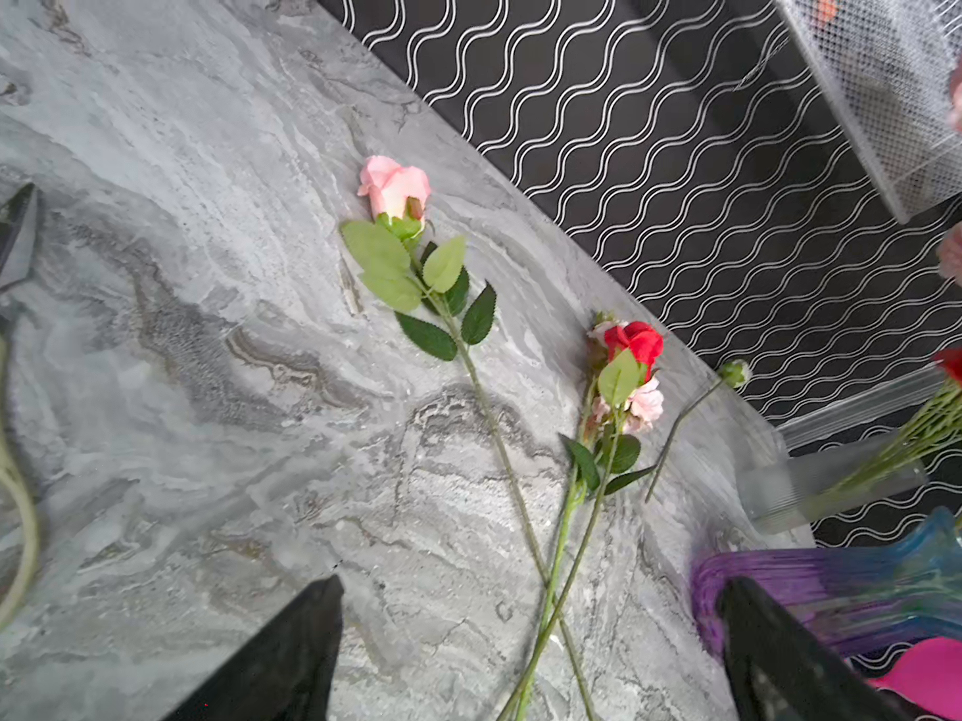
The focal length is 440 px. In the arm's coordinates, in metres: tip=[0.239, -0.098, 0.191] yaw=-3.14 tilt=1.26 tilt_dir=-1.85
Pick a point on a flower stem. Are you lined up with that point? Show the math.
Flower stem: at (441, 305)
Going straight down, the gripper lands at: (259, 697)
Gap right in the image ~ 0.039 m
Gap up in the image ~ 0.245 m
Image right, in the arm's axes = (cos(yaw), sin(yaw)) = (cos(-3.14), sin(-3.14)) = (-1.000, -0.002)
Image up, in the arm's axes = (-sin(yaw), cos(yaw)) = (0.002, -1.000)
Move = gap right * image right + gap up * image up = 0.039 * (-1.000, -0.002) + 0.245 * (0.002, -1.000) = (-0.039, -0.245) m
Goal = tip + move = (0.239, -0.098) + (-0.039, -0.245) = (0.200, -0.343) m
Distance to move = sqrt((-0.039)**2 + (-0.245)**2) = 0.248 m
Lined up (within 0.02 m)? 0.248 >= 0.02, so no
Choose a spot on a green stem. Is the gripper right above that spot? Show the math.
Green stem: at (542, 639)
Going straight down, the gripper lands at: (259, 697)
Gap right in the image ~ 0.162 m
Gap up in the image ~ 0.038 m
Image right, in the arm's axes = (cos(yaw), sin(yaw)) = (cos(-3.14), sin(-3.14)) = (-1.000, -0.002)
Image up, in the arm's axes = (-sin(yaw), cos(yaw)) = (0.002, -1.000)
Move = gap right * image right + gap up * image up = 0.162 * (-1.000, -0.002) + 0.038 * (0.002, -1.000) = (-0.162, -0.038) m
Goal = tip + move = (0.239, -0.098) + (-0.162, -0.038) = (0.077, -0.136) m
Distance to move = sqrt((-0.162)**2 + (-0.038)**2) = 0.166 m
Lined up (within 0.02 m)? 0.166 >= 0.02, so no
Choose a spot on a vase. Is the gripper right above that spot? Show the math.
Vase: at (870, 598)
Going straight down, the gripper lands at: (259, 697)
Gap right in the image ~ 0.388 m
Gap up in the image ~ 0.069 m
Image right, in the arm's axes = (cos(yaw), sin(yaw)) = (cos(-3.14), sin(-3.14)) = (-1.000, -0.002)
Image up, in the arm's axes = (-sin(yaw), cos(yaw)) = (0.002, -1.000)
Move = gap right * image right + gap up * image up = 0.388 * (-1.000, -0.002) + 0.069 * (0.002, -1.000) = (-0.388, -0.070) m
Goal = tip + move = (0.239, -0.098) + (-0.388, -0.070) = (-0.149, -0.168) m
Distance to move = sqrt((-0.388)**2 + (-0.070)**2) = 0.394 m
Lined up (within 0.02 m)? 0.394 >= 0.02, so no
